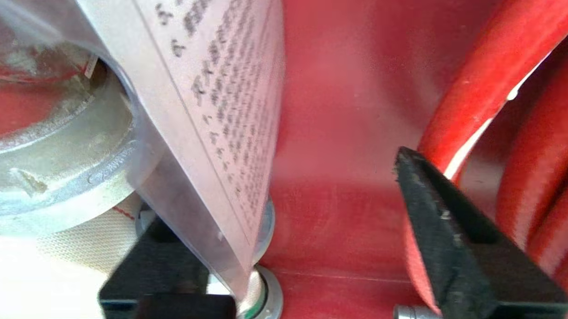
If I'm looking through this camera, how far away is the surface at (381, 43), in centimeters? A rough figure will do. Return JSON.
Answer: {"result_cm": 18}
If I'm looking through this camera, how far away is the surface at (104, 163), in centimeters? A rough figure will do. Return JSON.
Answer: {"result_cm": 15}
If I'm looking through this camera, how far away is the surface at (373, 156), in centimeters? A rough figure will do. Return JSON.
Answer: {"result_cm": 25}
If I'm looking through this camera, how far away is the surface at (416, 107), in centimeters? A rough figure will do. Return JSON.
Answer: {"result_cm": 21}
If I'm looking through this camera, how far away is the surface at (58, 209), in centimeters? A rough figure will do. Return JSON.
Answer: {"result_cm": 14}
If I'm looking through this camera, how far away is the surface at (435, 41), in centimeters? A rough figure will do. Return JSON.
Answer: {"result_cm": 17}
